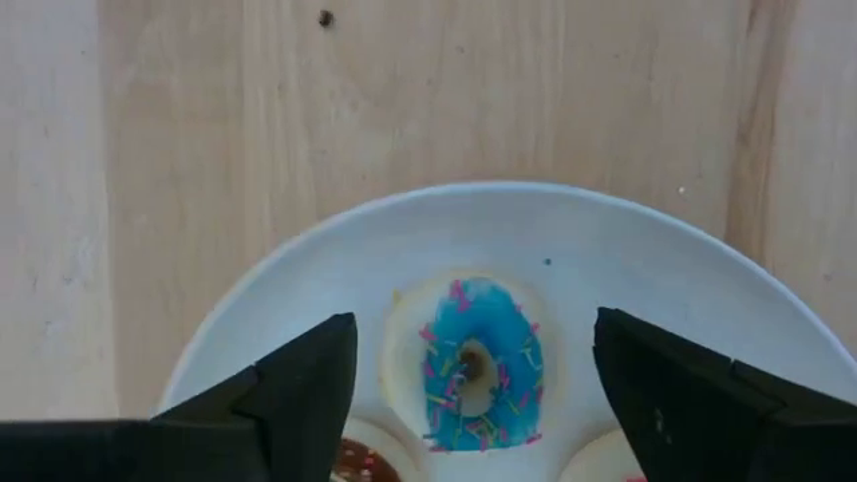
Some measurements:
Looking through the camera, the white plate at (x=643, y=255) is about 4.4 inches away.
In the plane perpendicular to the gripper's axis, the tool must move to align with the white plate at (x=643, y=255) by 1.7 inches to the right and 0.6 inches up.
